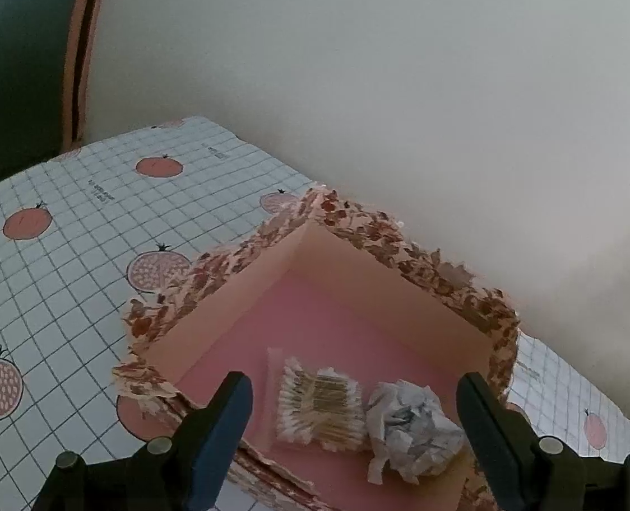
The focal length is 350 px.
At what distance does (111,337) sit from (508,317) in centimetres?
36.3

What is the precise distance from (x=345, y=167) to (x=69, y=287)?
0.471 m

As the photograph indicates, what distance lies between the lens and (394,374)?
32.4cm

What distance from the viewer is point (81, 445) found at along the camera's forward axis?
7.26 inches

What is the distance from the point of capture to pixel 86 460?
7.00 inches

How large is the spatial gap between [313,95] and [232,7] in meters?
0.304

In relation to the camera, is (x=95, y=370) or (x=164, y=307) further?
(x=95, y=370)

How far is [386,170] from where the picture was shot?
0.557 metres

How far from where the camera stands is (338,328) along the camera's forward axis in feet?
1.140

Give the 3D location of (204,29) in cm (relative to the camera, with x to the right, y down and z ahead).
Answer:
(-26.5, -52.2, 63.9)

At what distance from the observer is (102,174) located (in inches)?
16.49

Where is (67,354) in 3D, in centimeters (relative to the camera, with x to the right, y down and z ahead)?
(-21.7, 7.7, 23.3)

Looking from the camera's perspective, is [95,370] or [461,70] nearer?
[95,370]

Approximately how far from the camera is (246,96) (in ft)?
2.134

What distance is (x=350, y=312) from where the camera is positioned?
1.205 feet

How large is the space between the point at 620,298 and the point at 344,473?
0.516 meters

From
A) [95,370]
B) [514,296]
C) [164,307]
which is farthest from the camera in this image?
[514,296]

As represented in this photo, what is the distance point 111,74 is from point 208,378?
3.730ft

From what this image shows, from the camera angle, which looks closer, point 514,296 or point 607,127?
point 607,127

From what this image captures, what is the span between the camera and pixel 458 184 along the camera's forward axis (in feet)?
1.637

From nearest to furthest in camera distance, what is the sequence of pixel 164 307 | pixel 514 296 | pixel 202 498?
pixel 202 498 < pixel 164 307 < pixel 514 296

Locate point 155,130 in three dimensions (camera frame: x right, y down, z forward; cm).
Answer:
(-29.5, -23.3, 55.5)

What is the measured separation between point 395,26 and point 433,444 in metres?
0.560
